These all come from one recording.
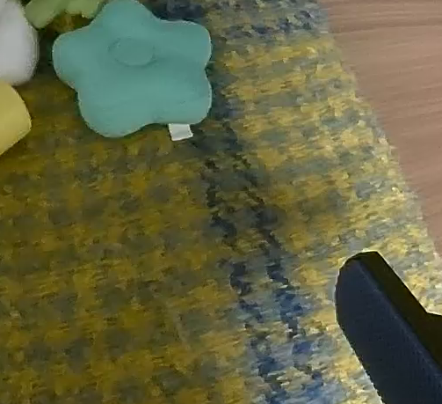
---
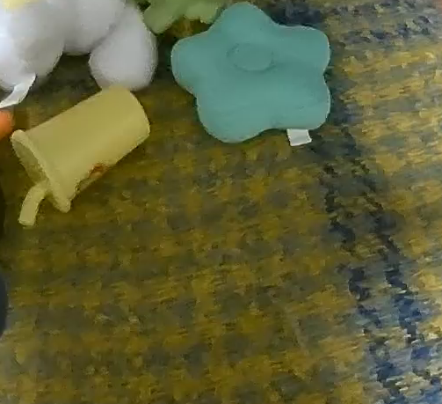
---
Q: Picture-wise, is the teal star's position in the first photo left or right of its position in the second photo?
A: left
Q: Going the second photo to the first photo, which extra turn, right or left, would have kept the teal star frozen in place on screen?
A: left
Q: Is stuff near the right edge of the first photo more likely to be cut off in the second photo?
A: yes
